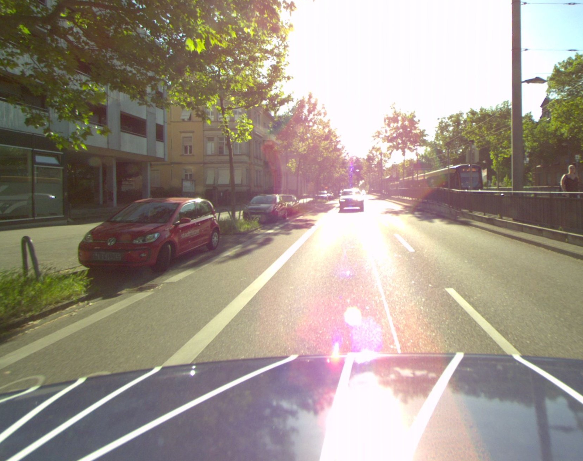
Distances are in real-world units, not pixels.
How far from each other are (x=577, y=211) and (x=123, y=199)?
35733 millimetres

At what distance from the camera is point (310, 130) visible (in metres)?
29.8

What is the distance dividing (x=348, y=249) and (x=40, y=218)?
16.0 metres

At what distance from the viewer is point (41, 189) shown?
16.4 meters

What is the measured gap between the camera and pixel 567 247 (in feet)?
21.1

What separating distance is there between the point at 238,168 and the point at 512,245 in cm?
3665

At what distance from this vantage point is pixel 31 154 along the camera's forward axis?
15.9 meters

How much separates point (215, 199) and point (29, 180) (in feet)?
65.1

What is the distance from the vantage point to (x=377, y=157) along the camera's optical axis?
6416 cm

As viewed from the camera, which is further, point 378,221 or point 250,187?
point 250,187

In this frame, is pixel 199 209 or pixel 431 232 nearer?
pixel 199 209

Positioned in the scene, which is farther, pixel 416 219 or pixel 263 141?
pixel 263 141

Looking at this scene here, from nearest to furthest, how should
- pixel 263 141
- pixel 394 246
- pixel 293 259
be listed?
pixel 293 259
pixel 394 246
pixel 263 141

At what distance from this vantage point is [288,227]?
15.7 metres

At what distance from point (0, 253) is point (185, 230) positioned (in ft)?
19.2

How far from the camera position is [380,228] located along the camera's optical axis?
43.3 feet

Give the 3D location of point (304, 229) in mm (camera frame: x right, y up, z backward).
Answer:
(705, 90, -14700)

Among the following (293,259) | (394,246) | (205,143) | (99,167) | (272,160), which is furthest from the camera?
(272,160)

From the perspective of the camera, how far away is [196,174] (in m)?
42.2

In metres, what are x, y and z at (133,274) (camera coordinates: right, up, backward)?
(-2.89, -0.78, -6.91)

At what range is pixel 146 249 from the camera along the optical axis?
721cm

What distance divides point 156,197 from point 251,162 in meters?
13.5

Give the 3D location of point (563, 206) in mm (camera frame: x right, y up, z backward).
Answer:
(6504, 511, -6639)
